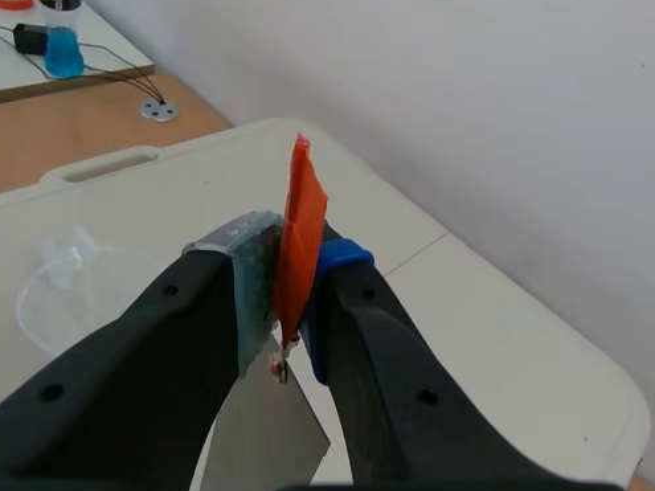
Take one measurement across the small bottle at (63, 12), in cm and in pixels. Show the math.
True size: about 6.0 cm
Edge pixels: (44, 14), (78, 11)
Apparent size = sqrt((78 - 44)^2 + (14 - 11)^2) = 34 px
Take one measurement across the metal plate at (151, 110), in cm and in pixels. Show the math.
True size: about 7.6 cm
Edge pixels: (139, 106), (178, 114)
Apparent size = sqrt((178 - 139)^2 + (114 - 106)^2) = 40 px
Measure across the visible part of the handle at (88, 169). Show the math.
True size: about 12.7 cm
Edge pixels: (43, 182), (160, 149)
Apparent size = sqrt((160 - 43)^2 + (182 - 149)^2) = 122 px
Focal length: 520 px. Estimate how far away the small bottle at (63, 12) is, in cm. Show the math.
Distance from the camera = focal length * true size / apparent size = 520 * 6.0 / 34 = 91.8 cm
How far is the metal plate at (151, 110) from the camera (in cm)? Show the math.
Distance from the camera = focal length * true size / apparent size = 520 * 7.6 / 40 = 98.8 cm
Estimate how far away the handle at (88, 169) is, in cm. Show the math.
Distance from the camera = focal length * true size / apparent size = 520 * 12.7 / 122 = 54.1 cm
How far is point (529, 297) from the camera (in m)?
0.57
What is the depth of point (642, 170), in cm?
58.0
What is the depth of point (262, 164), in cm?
62.1
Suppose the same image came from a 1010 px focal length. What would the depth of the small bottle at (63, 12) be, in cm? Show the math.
Distance from the camera = focal length * true size / apparent size = 1010 * 6.0 / 34 = 178.2 cm
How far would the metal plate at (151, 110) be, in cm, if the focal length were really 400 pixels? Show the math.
Distance from the camera = focal length * true size / apparent size = 400 * 7.6 / 40 = 76.0 cm
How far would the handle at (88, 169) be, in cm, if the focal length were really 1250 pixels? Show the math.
Distance from the camera = focal length * true size / apparent size = 1250 * 12.7 / 122 = 130.1 cm
